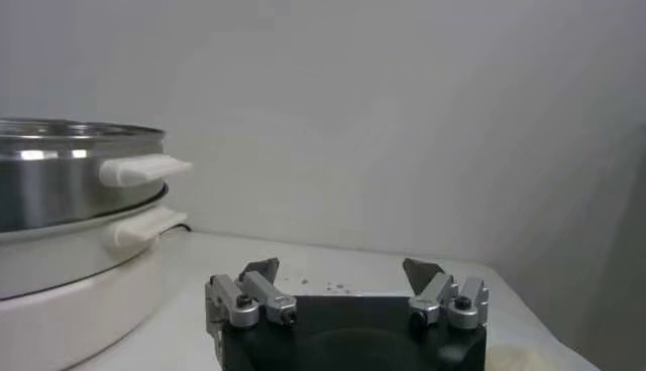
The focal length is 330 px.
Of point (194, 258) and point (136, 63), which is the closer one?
point (194, 258)

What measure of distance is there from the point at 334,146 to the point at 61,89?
581 millimetres

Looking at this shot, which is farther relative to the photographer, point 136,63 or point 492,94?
point 136,63

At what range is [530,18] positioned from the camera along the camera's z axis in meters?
0.536

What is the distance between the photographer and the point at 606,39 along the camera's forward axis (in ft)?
1.731

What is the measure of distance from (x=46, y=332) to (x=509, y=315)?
54.1cm

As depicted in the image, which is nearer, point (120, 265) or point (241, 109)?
point (120, 265)

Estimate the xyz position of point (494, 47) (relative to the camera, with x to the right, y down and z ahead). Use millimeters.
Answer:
(281, -233, 551)

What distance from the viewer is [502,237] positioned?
2.018 feet

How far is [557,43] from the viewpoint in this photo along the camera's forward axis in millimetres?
537

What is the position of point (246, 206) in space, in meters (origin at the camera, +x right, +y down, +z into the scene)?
(-0.162, 0.039, 0.669)

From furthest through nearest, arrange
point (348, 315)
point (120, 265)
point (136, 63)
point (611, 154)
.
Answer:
point (136, 63)
point (611, 154)
point (120, 265)
point (348, 315)

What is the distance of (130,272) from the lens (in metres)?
0.349

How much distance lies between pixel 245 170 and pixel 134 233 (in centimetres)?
35.3

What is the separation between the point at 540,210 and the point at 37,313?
2.332 ft

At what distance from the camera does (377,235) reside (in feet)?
2.118

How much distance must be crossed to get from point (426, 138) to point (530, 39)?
8.97 inches

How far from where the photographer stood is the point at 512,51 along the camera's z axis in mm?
548

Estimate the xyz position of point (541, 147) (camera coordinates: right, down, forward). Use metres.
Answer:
(0.375, -0.069, 0.573)

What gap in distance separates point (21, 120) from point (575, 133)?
85.8 cm

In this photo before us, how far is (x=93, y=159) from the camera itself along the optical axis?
11.38 inches

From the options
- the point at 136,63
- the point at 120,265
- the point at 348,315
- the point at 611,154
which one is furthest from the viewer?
the point at 136,63

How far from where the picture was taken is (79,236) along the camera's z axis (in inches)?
11.45
